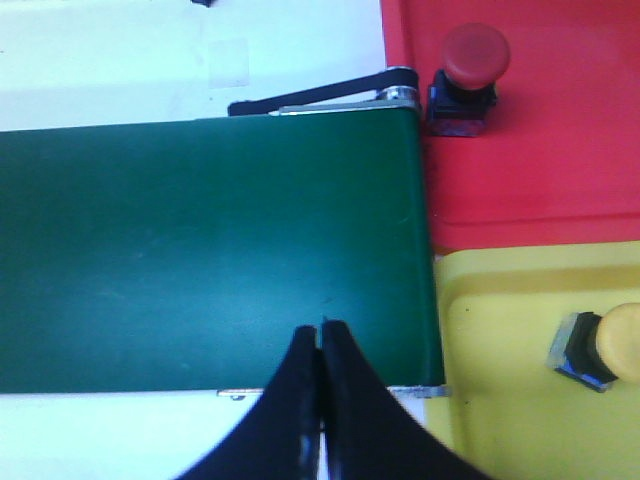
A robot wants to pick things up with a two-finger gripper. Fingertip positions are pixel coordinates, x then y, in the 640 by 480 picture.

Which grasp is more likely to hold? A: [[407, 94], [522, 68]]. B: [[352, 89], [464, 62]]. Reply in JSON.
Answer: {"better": "A", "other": "finger_hits_object"}

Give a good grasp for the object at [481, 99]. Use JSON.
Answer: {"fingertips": [[417, 85], [514, 78]]}

